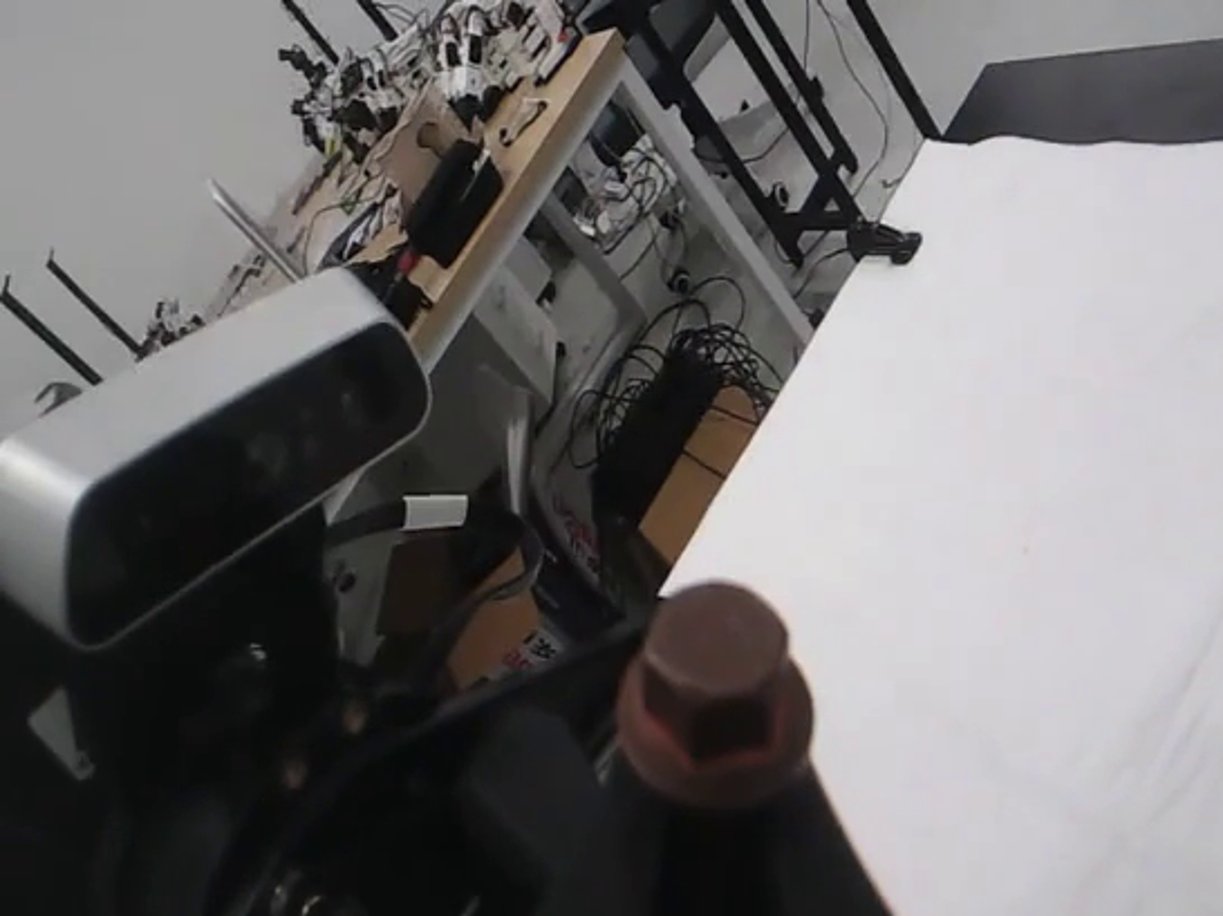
Input: The rusty bolt located at column 713, row 704 width? Tell me briefly.
Output: 16 millimetres or so.
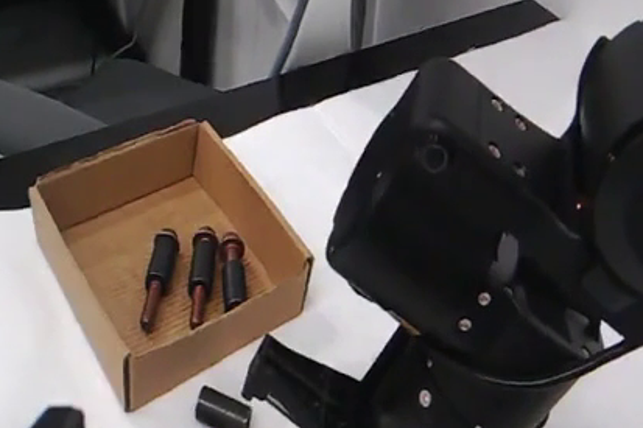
Input: The cardboard box width? Tell me briefly.
Output: 144 millimetres or so.
